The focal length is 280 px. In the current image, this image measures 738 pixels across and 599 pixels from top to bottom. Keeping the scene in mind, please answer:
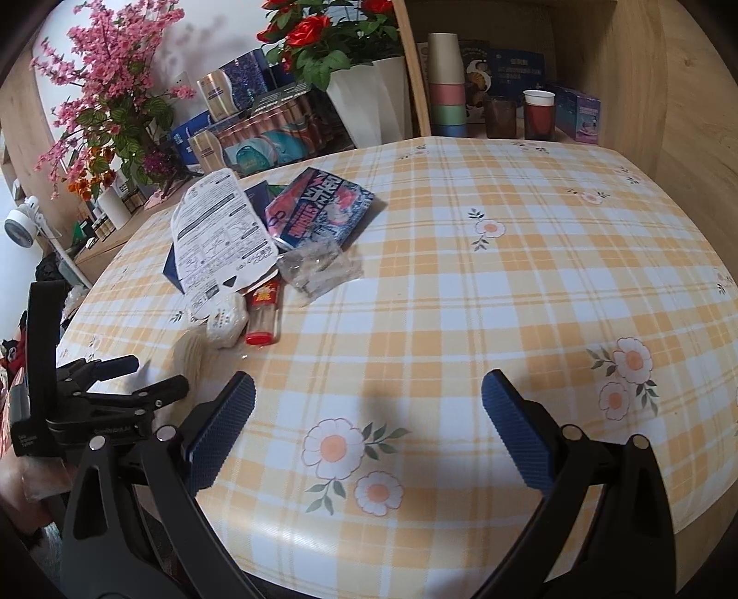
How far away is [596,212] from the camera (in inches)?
9.34

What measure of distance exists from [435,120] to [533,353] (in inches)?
18.55

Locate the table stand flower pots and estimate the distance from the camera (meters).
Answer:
[369, 92], 0.413 meters

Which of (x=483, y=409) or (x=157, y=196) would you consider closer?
(x=483, y=409)

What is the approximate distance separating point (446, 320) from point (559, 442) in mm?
137

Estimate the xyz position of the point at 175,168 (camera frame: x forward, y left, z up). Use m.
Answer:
(0.826, 0.747, 0.490)

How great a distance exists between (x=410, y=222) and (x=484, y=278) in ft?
0.346

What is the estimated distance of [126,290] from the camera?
0.358 meters

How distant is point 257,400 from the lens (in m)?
0.181

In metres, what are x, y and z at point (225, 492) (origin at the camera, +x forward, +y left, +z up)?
(0.136, 0.095, -0.130)

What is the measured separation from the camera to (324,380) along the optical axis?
18.3cm

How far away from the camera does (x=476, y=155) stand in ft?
1.222

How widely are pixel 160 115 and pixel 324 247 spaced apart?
110.3cm

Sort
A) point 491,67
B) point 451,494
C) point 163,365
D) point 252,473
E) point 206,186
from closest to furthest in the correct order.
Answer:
point 451,494
point 252,473
point 163,365
point 206,186
point 491,67

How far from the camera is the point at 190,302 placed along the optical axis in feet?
0.790

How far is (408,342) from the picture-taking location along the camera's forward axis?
0.189 m

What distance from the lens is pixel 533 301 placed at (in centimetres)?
18.7

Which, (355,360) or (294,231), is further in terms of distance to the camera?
(294,231)
